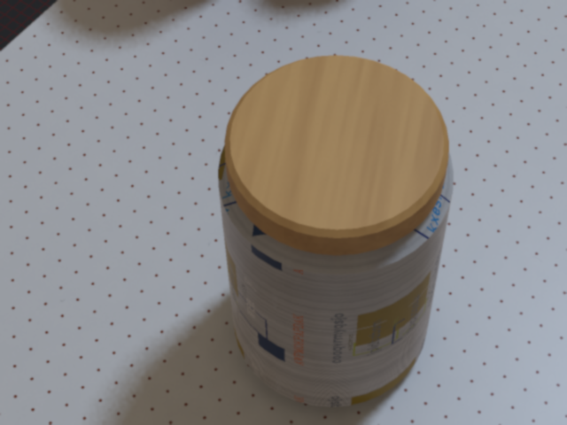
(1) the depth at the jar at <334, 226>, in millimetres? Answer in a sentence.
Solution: From where the picture was taken, the jar at <334, 226> is about 393 millimetres away.
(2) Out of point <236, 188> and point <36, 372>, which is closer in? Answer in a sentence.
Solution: Point <236, 188> and point <36, 372> differ in depth, and the closer of them is point <236, 188>.
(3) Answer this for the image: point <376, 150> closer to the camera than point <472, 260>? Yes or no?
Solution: yes
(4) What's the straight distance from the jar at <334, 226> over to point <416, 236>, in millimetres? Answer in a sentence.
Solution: Point <416, 236> lies at a distance from the jar at <334, 226> of about 34 millimetres.
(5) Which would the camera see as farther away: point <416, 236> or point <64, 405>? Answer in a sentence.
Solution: Between point <416, 236> and point <64, 405>, the one lying at greater depth is point <64, 405>.
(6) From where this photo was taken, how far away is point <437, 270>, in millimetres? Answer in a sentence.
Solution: By my estimate, point <437, 270> is 458 millimetres from the camera.
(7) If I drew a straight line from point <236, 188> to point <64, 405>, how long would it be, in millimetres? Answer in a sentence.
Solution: Measured point to point, point <236, 188> and point <64, 405> are 155 millimetres apart.
